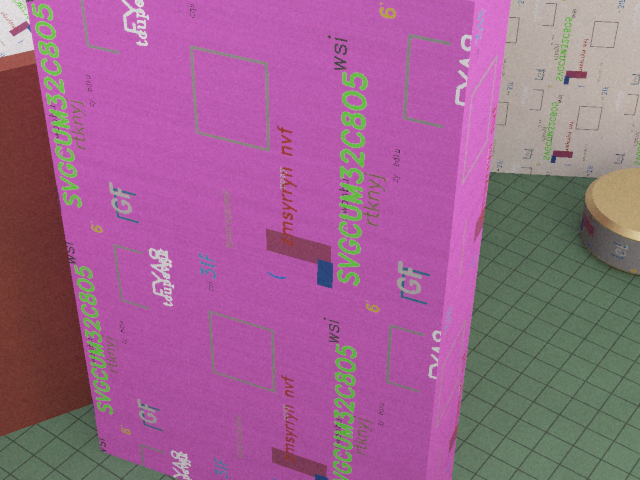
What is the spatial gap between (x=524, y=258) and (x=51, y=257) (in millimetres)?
328

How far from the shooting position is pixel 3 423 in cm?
61.1

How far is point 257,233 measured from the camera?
46.4 centimetres

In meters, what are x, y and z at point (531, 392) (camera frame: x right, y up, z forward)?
(0.123, -0.089, 0.646)

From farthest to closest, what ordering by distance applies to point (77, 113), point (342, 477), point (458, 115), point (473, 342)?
point (473, 342) → point (342, 477) → point (77, 113) → point (458, 115)

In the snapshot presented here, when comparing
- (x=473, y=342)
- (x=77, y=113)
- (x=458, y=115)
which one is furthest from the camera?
(x=473, y=342)

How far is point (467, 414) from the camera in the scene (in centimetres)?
63.1

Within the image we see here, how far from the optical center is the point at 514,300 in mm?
710

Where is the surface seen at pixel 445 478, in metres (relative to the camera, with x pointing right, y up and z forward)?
(0.064, -0.122, 0.565)

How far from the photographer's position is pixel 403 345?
46.7 cm

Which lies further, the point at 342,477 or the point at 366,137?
the point at 342,477

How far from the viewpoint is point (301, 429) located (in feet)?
1.727

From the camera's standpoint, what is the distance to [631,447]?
61.3 cm

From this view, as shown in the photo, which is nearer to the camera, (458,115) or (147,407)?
(458,115)

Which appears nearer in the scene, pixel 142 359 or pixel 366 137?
pixel 366 137

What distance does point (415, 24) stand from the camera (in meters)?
0.378

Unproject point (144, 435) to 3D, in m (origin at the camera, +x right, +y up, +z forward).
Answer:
(-0.092, -0.103, 0.581)

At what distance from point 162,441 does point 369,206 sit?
0.214 metres

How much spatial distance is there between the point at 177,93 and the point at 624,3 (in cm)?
40.5

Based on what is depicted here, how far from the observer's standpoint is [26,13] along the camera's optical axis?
2.013 ft

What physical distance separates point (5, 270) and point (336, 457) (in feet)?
0.622

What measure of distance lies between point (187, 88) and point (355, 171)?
0.074m

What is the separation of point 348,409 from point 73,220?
15.2cm
